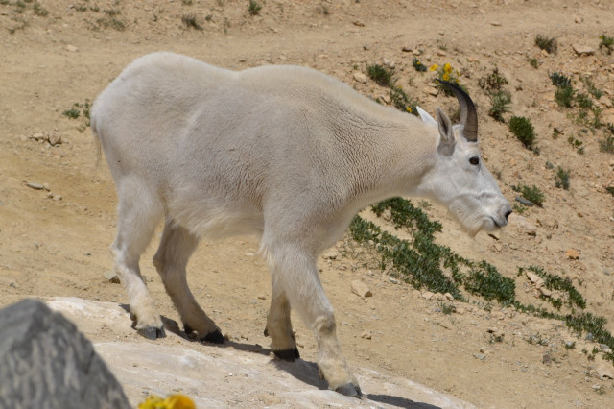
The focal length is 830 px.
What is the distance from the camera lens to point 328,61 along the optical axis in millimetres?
16766

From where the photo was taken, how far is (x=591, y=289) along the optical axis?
46.1ft

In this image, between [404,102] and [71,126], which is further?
[404,102]

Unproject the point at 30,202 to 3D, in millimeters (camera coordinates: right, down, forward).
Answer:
(-3551, -31, 10602)

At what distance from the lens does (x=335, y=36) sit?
18.6 meters

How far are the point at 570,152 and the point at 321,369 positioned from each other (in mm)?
12874

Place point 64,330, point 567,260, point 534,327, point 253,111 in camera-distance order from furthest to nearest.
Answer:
point 567,260, point 534,327, point 253,111, point 64,330

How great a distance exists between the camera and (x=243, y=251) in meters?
11.2

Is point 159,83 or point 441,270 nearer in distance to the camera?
point 159,83

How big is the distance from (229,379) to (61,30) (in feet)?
39.3

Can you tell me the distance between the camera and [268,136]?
6852 mm

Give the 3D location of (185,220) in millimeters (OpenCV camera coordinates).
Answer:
(-1066, 139, 7258)

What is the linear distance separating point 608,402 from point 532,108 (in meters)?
10.0

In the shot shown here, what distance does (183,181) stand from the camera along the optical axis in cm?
713

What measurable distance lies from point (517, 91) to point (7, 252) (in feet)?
42.6

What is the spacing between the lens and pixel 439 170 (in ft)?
23.7

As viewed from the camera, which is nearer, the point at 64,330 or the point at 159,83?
the point at 64,330

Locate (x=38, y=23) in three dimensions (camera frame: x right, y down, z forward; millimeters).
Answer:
(-5242, -3536, 16156)

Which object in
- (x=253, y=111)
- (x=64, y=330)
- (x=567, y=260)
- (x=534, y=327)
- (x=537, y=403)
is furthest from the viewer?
(x=567, y=260)

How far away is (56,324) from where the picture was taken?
2568 millimetres

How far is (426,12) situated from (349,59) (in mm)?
4902

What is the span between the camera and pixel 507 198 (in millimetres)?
15797

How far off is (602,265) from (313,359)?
856 cm
